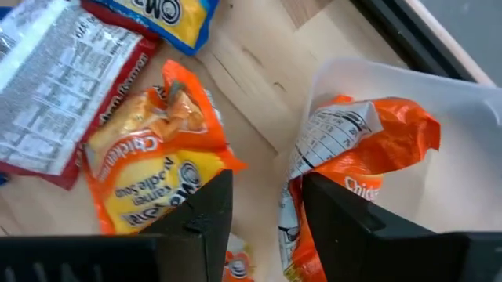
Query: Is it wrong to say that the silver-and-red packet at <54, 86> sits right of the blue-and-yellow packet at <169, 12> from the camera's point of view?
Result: Yes
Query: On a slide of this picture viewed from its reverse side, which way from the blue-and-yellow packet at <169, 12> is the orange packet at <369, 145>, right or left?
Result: Left
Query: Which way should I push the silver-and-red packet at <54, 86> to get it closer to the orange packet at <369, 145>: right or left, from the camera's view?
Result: Right
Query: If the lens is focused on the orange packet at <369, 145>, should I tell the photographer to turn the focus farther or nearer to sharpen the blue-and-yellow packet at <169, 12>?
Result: Farther
